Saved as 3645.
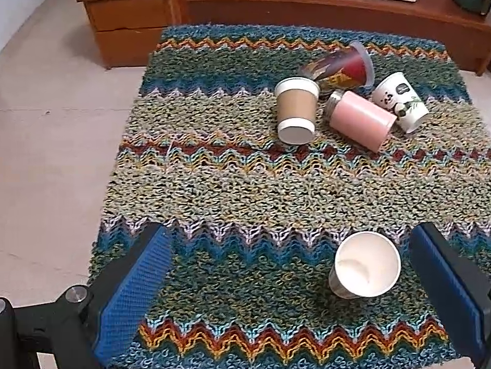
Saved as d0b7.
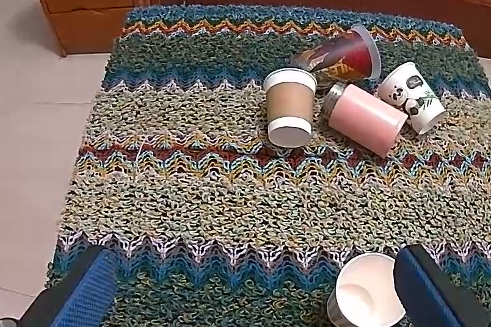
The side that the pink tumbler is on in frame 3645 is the right.
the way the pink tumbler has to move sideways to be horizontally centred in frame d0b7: left.
